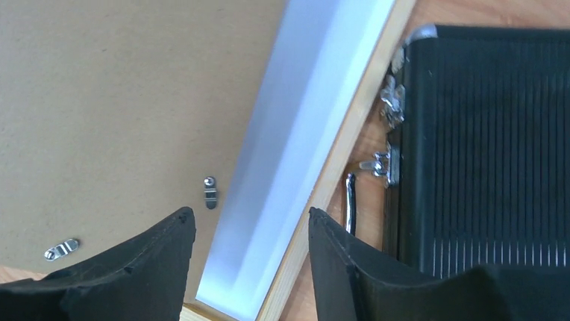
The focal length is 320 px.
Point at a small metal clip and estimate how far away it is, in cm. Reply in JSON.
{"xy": [63, 249], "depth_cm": 20.5}
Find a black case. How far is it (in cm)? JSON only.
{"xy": [482, 201], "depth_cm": 21.7}
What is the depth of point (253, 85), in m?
0.214
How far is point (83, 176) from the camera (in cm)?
20.4
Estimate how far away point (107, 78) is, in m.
0.201
